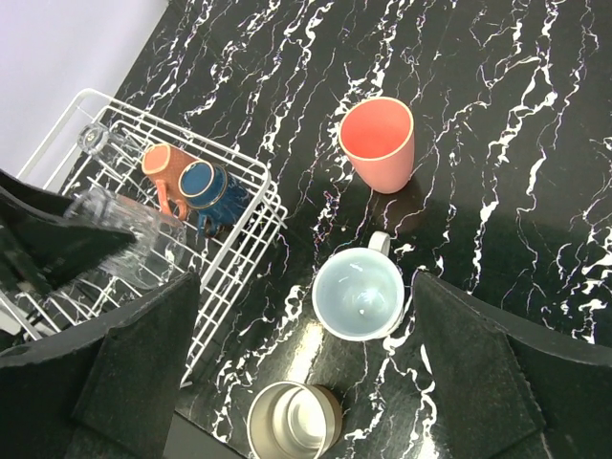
Could you tell me how far apart the beige cup at column 295, row 421 and the pale mug at column 359, row 295 really are? Answer in a sentence. They're about 0.153 m apart.
Work out how far the beige cup at column 295, row 421 is from the camera's viewpoint. Answer in a sentence. It's about 0.402 m away.
How far does the camera sit from the pale mug at column 359, row 295? Tell me briefly. Roughly 0.410 m from the viewpoint.
Can you tell if point column 400, row 230 is more than 0.3 m away from the camera? Return a boolean. True
Need the farther of point column 8, row 229 and point column 589, row 299 from the camera. Tell me briefly. Probably point column 589, row 299.
Verify: point column 535, row 372 has smaller depth from the camera than point column 155, row 439. Return a boolean. True
